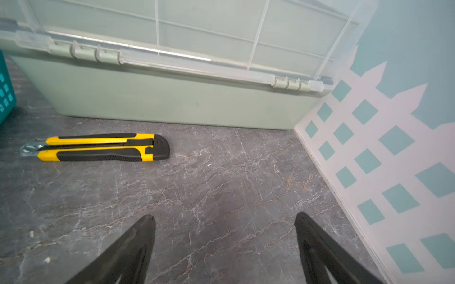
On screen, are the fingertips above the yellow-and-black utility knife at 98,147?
no
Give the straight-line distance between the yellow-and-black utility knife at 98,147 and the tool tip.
198 mm
